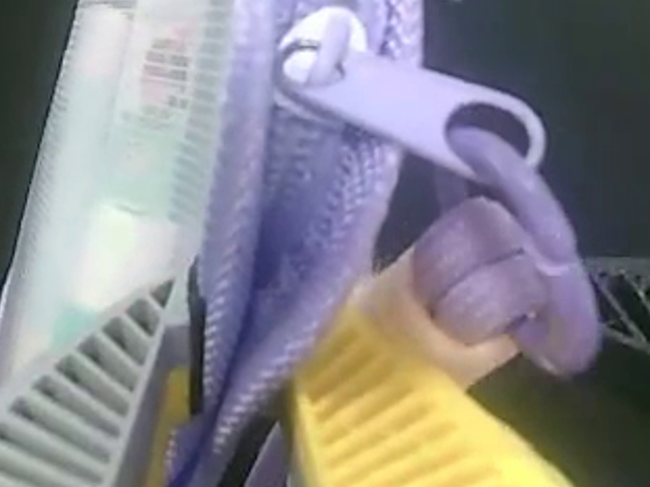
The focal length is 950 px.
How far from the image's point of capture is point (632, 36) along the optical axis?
0.520 meters

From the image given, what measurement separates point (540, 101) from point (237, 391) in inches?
14.64

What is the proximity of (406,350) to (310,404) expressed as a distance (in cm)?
1.3

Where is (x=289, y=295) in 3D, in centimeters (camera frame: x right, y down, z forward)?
(-0.4, 0.6, 11.0)

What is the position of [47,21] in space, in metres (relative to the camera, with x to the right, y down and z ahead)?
(-0.114, -0.091, 0.382)

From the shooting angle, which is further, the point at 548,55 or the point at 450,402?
the point at 548,55

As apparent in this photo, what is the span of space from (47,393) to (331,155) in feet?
0.130

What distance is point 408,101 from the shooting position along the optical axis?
99 millimetres

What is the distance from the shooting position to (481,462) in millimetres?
95

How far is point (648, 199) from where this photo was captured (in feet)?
1.442

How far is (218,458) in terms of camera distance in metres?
0.119

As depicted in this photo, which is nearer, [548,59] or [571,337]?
[571,337]

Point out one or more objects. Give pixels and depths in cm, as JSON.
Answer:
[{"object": "zipper slider", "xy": [393, 93], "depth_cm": 10.0}]

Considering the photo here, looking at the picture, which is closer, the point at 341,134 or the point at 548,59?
the point at 341,134

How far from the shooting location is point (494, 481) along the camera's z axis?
9.3 cm

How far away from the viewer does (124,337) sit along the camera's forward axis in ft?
0.369

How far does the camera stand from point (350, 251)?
0.104 m
